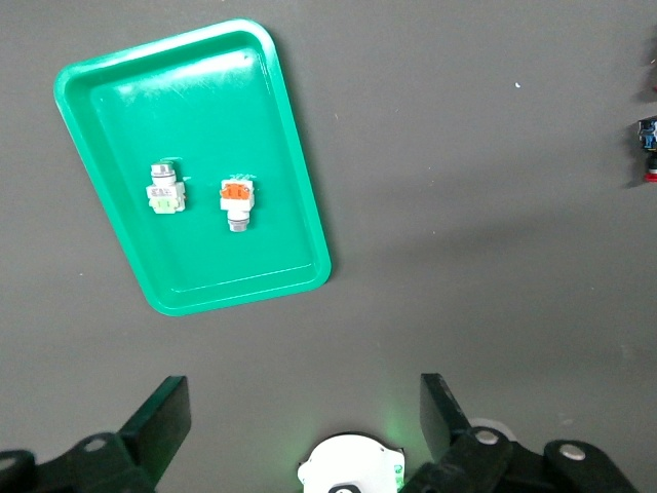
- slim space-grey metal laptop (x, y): not visible
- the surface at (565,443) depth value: 10 cm
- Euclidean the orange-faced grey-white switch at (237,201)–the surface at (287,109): 13 cm
